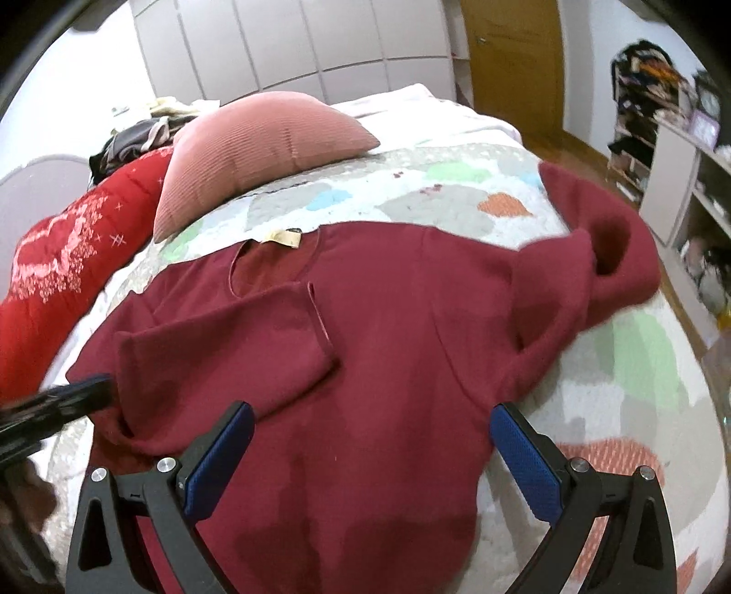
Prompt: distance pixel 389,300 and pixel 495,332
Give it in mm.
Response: 76

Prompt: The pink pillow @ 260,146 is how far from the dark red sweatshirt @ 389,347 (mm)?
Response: 393

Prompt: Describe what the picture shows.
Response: A dark red long-sleeved top lies on a bed with a patterned cover, with a pink pillow and a red pillow behind it and gripper fingers in the foreground.

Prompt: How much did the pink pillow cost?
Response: Can't tell from the photo.

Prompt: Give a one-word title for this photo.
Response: Bedroom

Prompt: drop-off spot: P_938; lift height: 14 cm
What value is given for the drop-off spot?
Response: The drop-off spot is P_938.

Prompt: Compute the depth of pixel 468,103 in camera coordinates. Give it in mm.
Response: 1781

